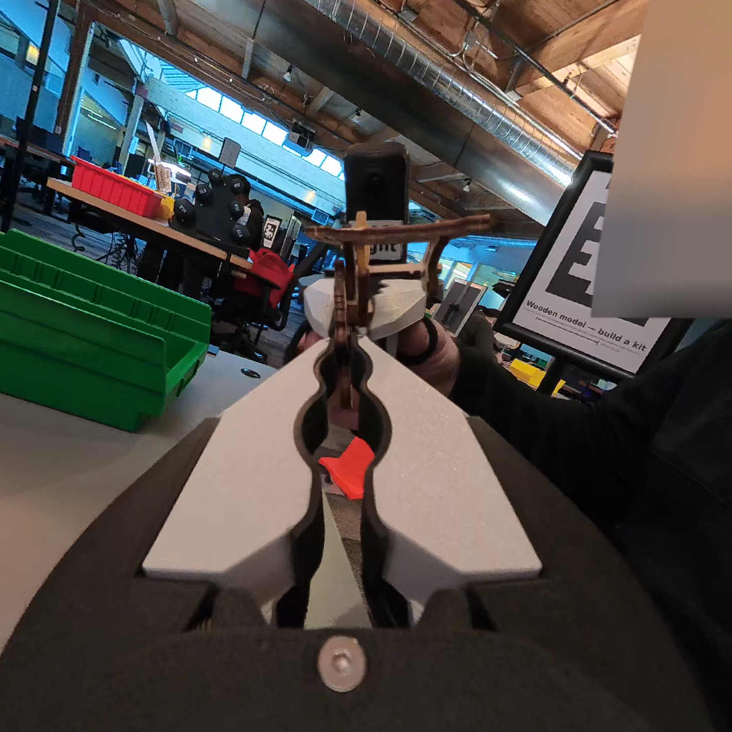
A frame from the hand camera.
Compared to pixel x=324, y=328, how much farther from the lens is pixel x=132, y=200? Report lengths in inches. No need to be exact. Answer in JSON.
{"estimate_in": 53}
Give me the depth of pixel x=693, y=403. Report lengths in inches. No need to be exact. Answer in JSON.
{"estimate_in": 12}
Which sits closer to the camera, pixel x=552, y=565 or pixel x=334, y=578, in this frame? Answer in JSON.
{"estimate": "pixel x=552, y=565"}
